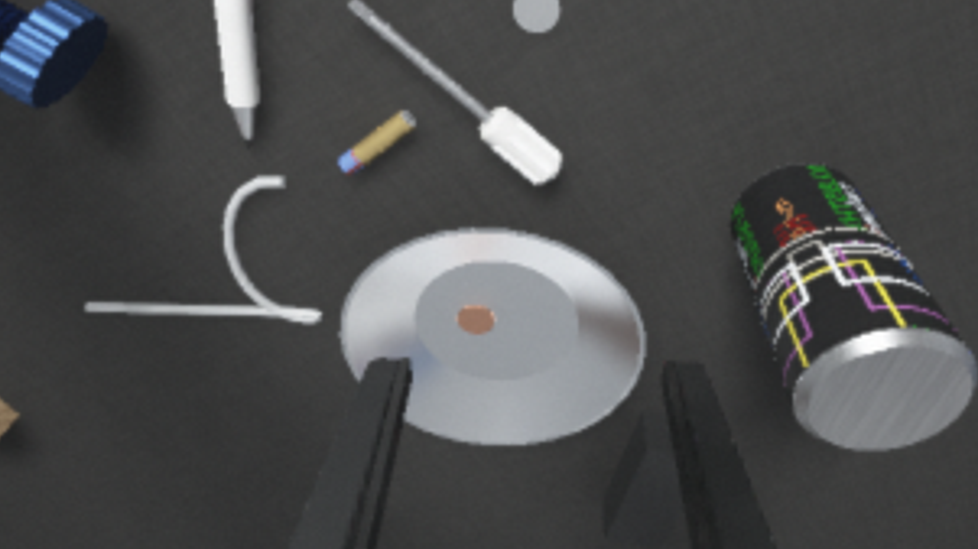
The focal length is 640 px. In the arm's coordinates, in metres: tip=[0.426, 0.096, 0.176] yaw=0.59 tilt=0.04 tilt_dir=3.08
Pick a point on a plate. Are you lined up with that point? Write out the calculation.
Plate: pixel (531, 345)
Where the gripper would land: (555, 26)
Offset right in the image ~ -0.009 m
Offset up in the image ~ -0.199 m
Image right, in the arm's axes = (cos(yaw), sin(yaw)) = (cos(0.59), sin(0.59)) = (0.831, 0.556)
Image up, in the arm's axes = (-sin(yaw), cos(yaw)) = (-0.556, 0.831)
Move = offset right * image right + offset up * image up = -0.009 * (0.831, 0.556) + (-0.199) * (-0.556, 0.831) = (0.103, -0.170) m
Target = tip + move = (0.426, 0.096) + (0.103, -0.170) = (0.529, -0.074) m
Distance to move = sqrt(0.103**2 + (-0.170)**2) = 0.199 m
Lined up (within 0.02 m)? 0.199 >= 0.02, so no
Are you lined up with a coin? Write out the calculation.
Coin: pixel (537, 8)
Where the gripper would land: (555, 26)
Offset right in the image ~ -0.009 m
Offset up in the image ~ 0.008 m
Image right, in the arm's axes = (cos(yaw), sin(yaw)) = (cos(0.59), sin(0.59)) = (0.831, 0.556)
Image up, in the arm's axes = (-sin(yaw), cos(yaw)) = (-0.556, 0.831)
Move = offset right * image right + offset up * image up = -0.009 * (0.831, 0.556) + 0.008 * (-0.556, 0.831) = (-0.012, 0.002) m
Target = tip + move = (0.426, 0.096) + (-0.012, 0.002) = (0.414, 0.098) m
Distance to move = sqrt((-0.012)**2 + 0.002**2) = 0.012 m
Lined up (within 0.02 m)? 0.012 < 0.02, so yes
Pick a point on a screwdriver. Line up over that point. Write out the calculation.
Screwdriver: pixel (498, 121)
Where the gripper would land: (555, 26)
Offset right in the image ~ -0.025 m
Offset up in the image ~ -0.040 m
Image right, in the arm's axes = (cos(yaw), sin(yaw)) = (cos(0.59), sin(0.59)) = (0.831, 0.556)
Image up, in the arm's axes = (-sin(yaw), cos(yaw)) = (-0.556, 0.831)
Move = offset right * image right + offset up * image up = -0.025 * (0.831, 0.556) + (-0.040) * (-0.556, 0.831) = (0.001, -0.047) m
Target = tip + move = (0.426, 0.096) + (0.001, -0.047) = (0.427, 0.049) m
Distance to move = sqrt(0.001**2 + (-0.047)**2) = 0.047 m
Lined up before moving (within 0.02 m)? 0.047 >= 0.02, so no
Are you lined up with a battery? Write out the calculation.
Battery: pixel (378, 141)
Where the gripper would land: (555, 26)
Offset right in the image ~ -0.085 m
Offset up in the image ~ -0.056 m
Image right, in the arm's axes = (cos(yaw), sin(yaw)) = (cos(0.59), sin(0.59)) = (0.831, 0.556)
Image up, in the arm's axes = (-sin(yaw), cos(yaw)) = (-0.556, 0.831)
Move = offset right * image right + offset up * image up = -0.085 * (0.831, 0.556) + (-0.056) * (-0.556, 0.831) = (-0.039, -0.094) m
Target = tip + move = (0.426, 0.096) + (-0.039, -0.094) = (0.387, 0.002) m
Distance to move = sqrt((-0.039)**2 + (-0.094)**2) = 0.102 m
Lined up (within 0.02 m)? 0.102 >= 0.02, so no
